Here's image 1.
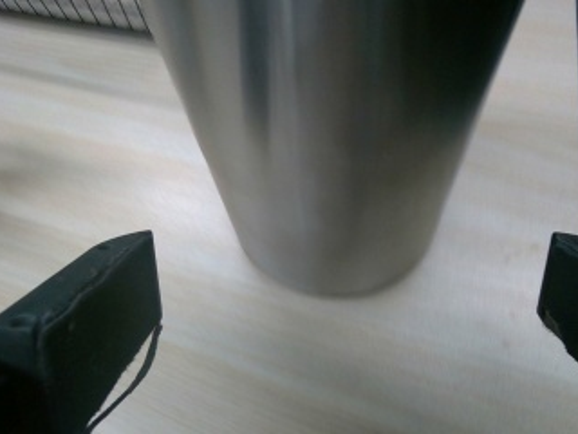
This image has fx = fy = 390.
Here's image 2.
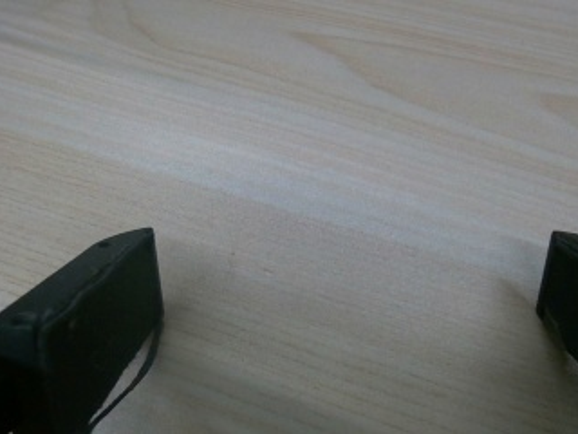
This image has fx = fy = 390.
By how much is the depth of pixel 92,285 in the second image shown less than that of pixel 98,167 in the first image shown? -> 142 millimetres
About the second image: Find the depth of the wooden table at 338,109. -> 127 millimetres
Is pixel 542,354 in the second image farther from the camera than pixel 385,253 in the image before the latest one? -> no
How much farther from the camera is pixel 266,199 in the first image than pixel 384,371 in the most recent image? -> 23 millimetres
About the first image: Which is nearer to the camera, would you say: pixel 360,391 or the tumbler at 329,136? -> the tumbler at 329,136
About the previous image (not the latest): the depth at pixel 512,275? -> 148 millimetres
